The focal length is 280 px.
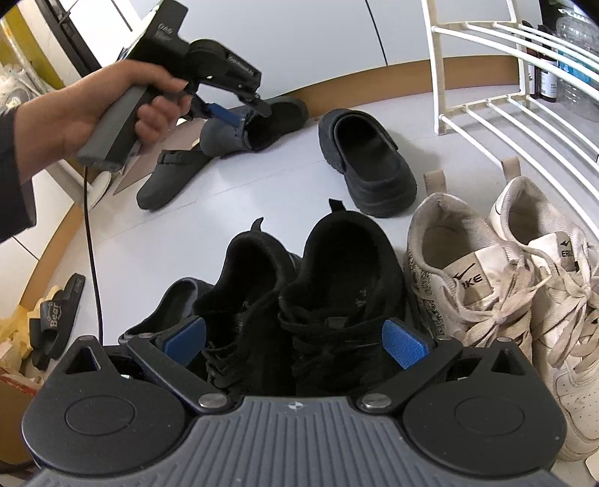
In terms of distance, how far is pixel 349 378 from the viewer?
0.181m

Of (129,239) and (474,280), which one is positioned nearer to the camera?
(474,280)

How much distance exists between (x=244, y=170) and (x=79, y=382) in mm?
610

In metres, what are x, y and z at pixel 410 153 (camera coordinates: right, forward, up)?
(0.197, 0.436, 0.175)

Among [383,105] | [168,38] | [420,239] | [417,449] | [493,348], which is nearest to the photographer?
[417,449]

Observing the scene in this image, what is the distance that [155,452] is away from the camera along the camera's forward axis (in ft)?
0.121

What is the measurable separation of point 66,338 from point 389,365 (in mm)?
751

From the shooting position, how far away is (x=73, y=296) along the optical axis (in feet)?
1.901

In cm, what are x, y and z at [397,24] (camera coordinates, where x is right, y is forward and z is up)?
(21.7, 42.0, 50.0)

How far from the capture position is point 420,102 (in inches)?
21.01

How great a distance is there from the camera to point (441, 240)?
0.254 meters

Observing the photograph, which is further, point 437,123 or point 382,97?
point 382,97

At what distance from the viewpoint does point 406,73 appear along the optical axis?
522mm

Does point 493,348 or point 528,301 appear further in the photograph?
point 528,301

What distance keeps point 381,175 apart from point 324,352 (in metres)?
0.262

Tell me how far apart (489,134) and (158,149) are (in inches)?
48.74

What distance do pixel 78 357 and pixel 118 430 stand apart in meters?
0.043

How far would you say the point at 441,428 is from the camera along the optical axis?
43 millimetres

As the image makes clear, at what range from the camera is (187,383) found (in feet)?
0.204

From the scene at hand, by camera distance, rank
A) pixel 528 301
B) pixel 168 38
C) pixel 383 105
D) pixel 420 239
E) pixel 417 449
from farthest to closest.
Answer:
pixel 383 105 → pixel 420 239 → pixel 168 38 → pixel 528 301 → pixel 417 449

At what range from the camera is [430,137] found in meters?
0.443

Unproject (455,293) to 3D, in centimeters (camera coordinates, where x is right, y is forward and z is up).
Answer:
(10.9, 16.8, -2.7)

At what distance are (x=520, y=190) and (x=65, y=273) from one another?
125.0 cm
